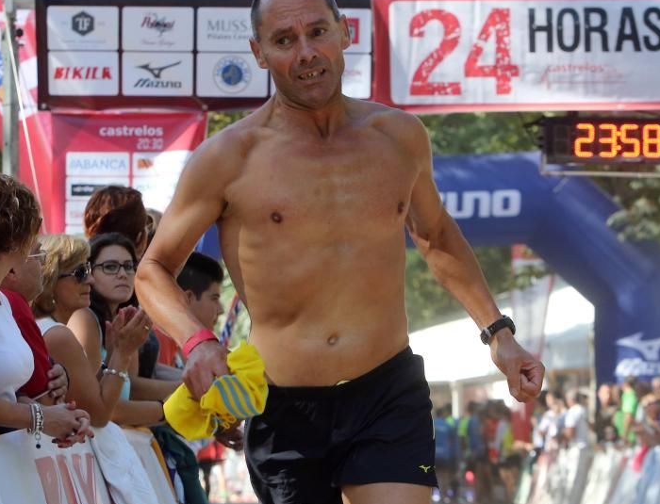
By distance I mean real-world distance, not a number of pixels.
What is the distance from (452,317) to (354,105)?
41.8m

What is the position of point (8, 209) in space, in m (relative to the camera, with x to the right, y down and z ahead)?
(-1.08, -0.14, 5.55)

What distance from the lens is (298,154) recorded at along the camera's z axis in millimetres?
4777

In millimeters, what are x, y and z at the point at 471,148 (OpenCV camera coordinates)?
(2467, -1803, 28809)

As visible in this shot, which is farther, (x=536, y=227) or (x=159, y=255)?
(x=536, y=227)

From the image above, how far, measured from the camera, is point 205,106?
13.1m

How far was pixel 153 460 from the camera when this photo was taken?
770 cm

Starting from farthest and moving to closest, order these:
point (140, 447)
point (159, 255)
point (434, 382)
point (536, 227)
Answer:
1. point (434, 382)
2. point (536, 227)
3. point (140, 447)
4. point (159, 255)

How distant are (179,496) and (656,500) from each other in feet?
38.5

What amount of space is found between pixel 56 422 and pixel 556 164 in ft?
32.1

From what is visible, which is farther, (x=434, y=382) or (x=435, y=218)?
(x=434, y=382)

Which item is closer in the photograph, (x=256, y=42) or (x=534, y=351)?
(x=256, y=42)

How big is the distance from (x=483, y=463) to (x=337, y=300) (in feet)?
75.7

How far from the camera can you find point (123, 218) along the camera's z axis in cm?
776

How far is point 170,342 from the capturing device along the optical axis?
30.1ft

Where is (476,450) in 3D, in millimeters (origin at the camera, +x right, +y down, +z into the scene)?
(2438, 3309, 27487)

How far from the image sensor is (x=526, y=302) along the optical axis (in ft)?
94.1

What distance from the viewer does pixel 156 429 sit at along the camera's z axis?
8.08m

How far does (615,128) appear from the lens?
1433 centimetres

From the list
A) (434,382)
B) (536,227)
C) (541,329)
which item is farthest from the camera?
(434,382)

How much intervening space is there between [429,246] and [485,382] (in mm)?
28967

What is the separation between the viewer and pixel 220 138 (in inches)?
189

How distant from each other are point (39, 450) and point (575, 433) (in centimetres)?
1805
